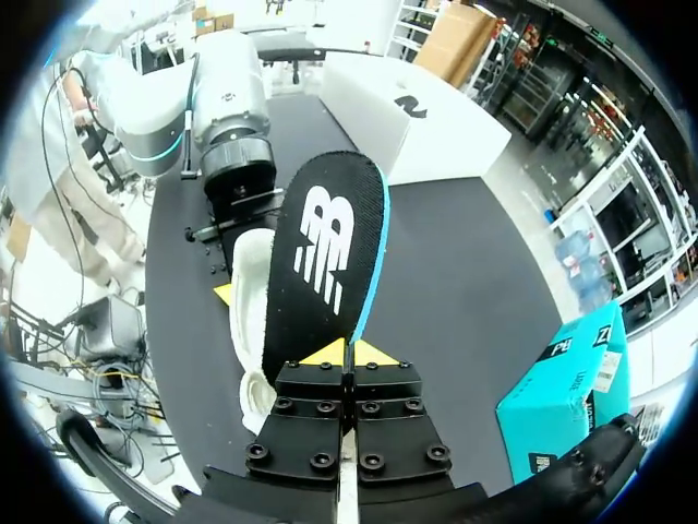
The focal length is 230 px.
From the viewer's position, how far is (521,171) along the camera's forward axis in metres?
2.354

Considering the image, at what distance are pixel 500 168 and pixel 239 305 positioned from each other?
2.939 meters

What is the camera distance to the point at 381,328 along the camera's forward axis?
27.1 centimetres

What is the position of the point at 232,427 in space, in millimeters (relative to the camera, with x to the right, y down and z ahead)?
(-131, 188, 179)

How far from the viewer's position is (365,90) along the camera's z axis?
0.325 m

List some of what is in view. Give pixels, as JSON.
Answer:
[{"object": "insole", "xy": [322, 251]}]

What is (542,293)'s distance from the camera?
1.179ft

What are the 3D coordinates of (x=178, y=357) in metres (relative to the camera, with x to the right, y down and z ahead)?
(-0.206, 0.119, 0.199)

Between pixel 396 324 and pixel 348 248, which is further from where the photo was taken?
pixel 396 324

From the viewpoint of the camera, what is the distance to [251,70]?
19.7 cm

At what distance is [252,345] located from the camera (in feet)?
0.663

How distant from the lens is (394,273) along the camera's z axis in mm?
310

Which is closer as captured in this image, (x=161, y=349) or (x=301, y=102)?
(x=161, y=349)

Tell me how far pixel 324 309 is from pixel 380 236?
0.049 meters

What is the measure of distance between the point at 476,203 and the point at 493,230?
7.0cm

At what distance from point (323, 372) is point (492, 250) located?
0.409 metres

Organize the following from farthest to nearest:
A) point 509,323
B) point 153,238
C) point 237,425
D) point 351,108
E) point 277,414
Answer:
point 351,108, point 509,323, point 153,238, point 237,425, point 277,414

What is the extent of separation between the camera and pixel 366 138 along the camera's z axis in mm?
379
